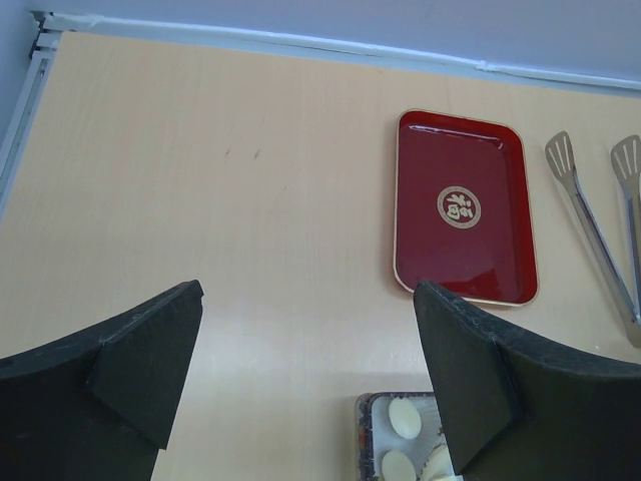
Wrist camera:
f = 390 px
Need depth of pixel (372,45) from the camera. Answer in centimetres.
Approximately 53.8 centimetres.
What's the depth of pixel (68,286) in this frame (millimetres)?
Depth: 374 millimetres.
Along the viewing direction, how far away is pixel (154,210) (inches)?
Around 16.2 inches.
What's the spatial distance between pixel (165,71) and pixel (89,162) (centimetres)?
Close to 14.7 centimetres.
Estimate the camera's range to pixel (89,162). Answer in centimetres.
Looks like 42.1 centimetres.
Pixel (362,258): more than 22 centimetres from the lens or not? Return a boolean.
true
